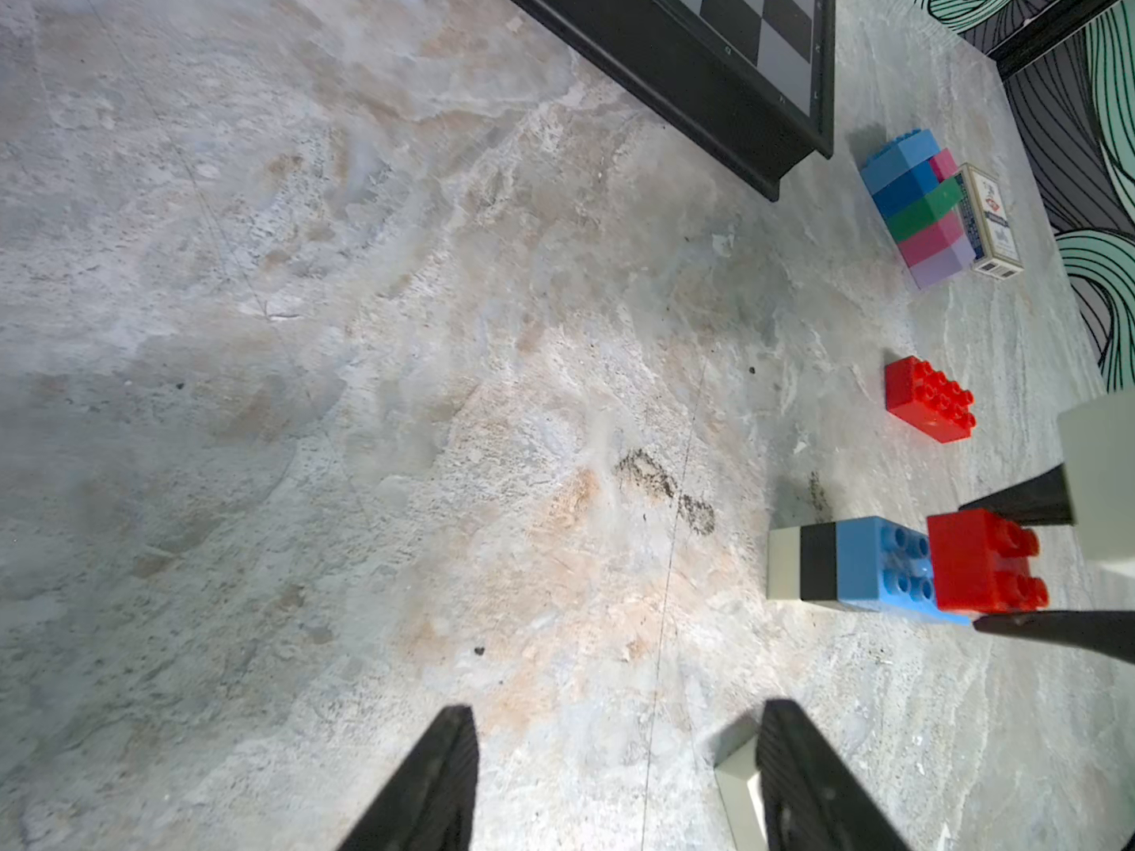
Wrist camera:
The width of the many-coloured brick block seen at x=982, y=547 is 3.7 centimeters.
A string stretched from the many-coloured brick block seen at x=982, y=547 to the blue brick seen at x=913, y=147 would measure 31.1 centimeters.
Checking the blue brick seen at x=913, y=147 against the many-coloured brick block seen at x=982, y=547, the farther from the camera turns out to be the blue brick.
